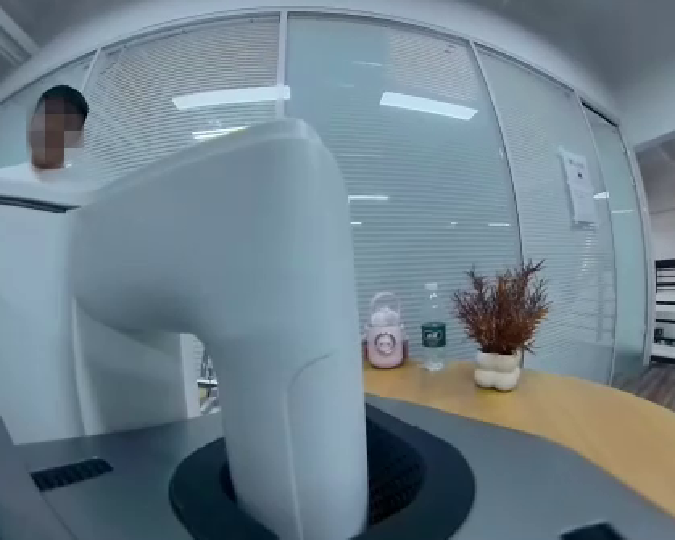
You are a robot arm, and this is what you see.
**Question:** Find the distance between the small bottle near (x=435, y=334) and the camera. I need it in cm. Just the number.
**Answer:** 58.0

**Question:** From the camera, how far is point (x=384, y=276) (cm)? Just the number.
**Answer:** 87.4

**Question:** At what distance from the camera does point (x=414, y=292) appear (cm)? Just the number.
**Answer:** 88.7

